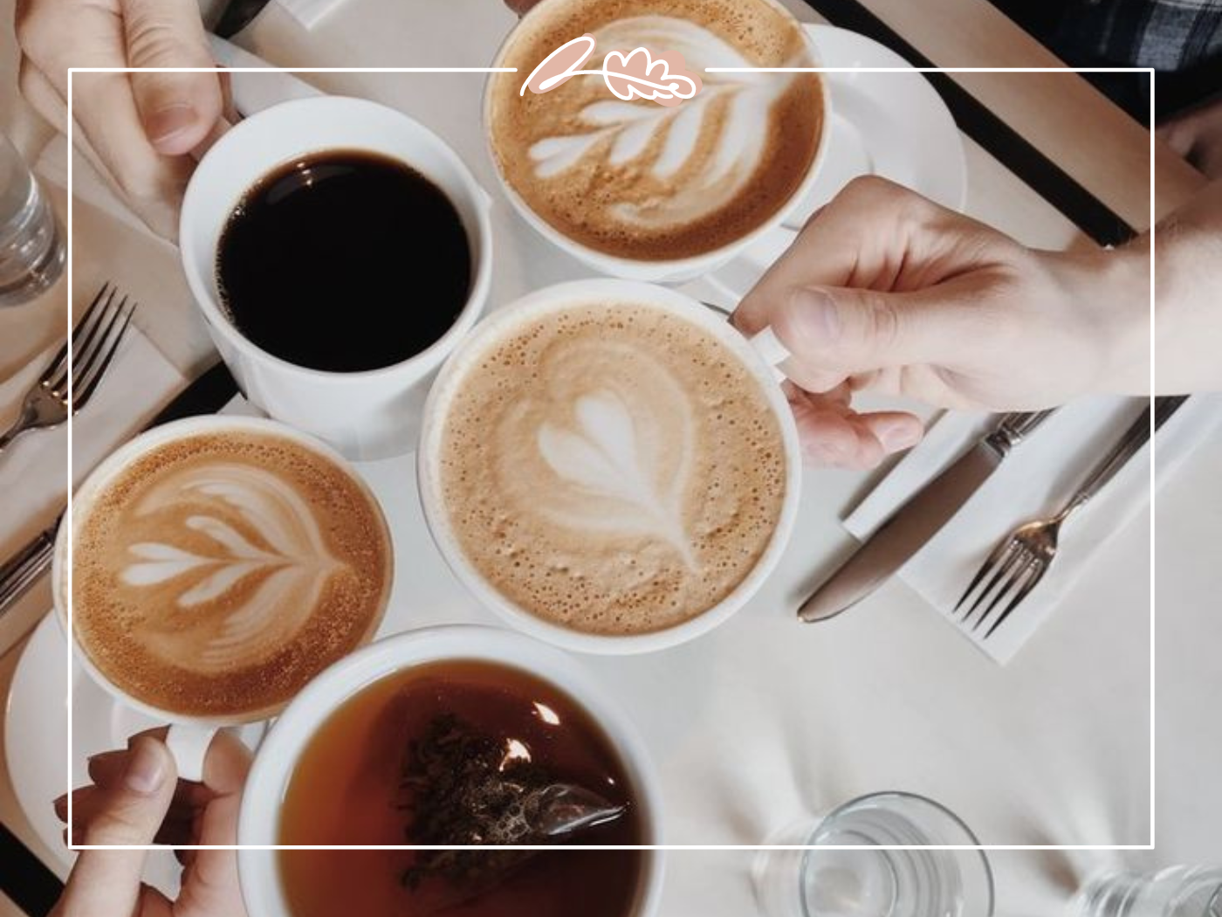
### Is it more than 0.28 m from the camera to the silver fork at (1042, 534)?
yep

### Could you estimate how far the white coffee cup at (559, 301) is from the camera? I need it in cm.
58.6 cm

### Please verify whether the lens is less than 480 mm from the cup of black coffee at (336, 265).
nope

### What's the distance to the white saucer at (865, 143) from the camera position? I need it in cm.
65.7 cm

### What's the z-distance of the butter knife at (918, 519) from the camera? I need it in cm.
63.1 cm

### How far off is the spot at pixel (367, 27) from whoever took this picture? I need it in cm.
67.7 cm

